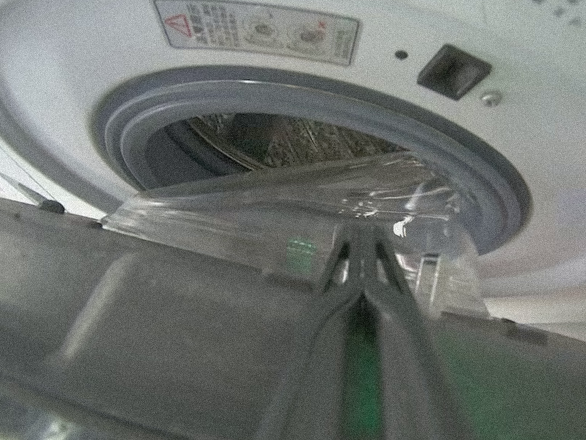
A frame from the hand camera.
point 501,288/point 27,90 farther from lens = Point 501,288.
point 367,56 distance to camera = 145 mm.
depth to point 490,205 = 227 mm.
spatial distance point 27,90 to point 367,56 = 190 mm.
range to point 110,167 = 321 mm.
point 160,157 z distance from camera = 327 mm.
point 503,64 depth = 126 mm.
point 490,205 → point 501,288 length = 221 mm.
